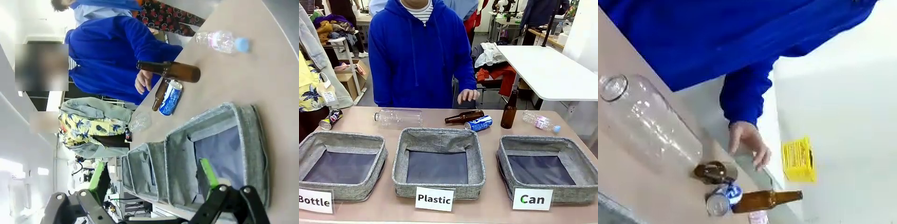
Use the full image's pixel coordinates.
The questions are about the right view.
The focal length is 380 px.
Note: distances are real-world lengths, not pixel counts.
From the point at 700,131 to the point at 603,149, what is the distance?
1.299ft

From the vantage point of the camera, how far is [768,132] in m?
1.76

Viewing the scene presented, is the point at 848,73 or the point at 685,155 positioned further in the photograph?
the point at 848,73

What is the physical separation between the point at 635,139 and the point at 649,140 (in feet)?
0.14

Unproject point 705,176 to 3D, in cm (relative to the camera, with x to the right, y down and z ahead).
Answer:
(-9.2, 14.0, 82.2)

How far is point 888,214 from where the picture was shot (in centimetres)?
342.9

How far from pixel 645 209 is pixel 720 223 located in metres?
0.35

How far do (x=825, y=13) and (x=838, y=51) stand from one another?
1711 millimetres

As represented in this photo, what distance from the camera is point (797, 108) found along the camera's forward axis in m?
2.91

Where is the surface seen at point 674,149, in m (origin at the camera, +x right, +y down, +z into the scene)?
(-0.140, 0.070, 0.724)

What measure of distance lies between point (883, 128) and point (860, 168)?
2.520 feet

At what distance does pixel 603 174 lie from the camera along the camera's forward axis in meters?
0.49

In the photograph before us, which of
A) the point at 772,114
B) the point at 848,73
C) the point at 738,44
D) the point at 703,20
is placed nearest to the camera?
the point at 703,20

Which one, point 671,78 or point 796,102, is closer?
point 671,78

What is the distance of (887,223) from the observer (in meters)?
3.39

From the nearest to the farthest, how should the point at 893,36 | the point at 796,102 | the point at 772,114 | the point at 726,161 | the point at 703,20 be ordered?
the point at 703,20
the point at 726,161
the point at 772,114
the point at 893,36
the point at 796,102

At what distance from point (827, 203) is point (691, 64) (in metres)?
3.24

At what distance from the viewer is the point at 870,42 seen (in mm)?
2230

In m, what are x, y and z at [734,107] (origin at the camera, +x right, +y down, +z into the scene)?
(-0.031, -0.012, 0.925)

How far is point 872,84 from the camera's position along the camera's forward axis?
2574 mm

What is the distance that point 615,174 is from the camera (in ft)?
1.68

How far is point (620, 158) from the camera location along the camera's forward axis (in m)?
0.54

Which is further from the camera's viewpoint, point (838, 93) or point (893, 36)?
point (838, 93)
